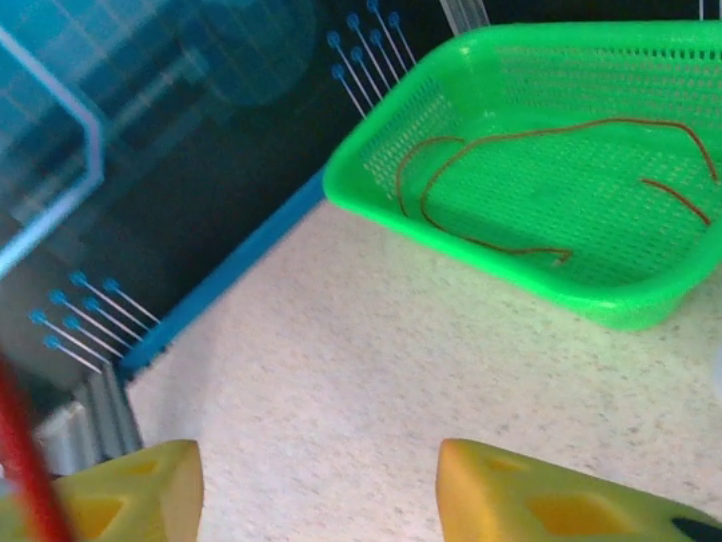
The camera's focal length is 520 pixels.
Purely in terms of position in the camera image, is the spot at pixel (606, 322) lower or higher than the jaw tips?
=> In the camera image, the spot at pixel (606, 322) appears higher than the jaw tips.
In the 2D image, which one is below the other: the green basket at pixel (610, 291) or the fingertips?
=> In the 2D image, the fingertips are below the green basket at pixel (610, 291).
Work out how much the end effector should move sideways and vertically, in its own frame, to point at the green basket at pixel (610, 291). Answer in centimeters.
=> It's 18 cm to the right and 8 cm down in the gripper's frame.
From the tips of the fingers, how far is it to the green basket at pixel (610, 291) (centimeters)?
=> 29 cm in a straight line.
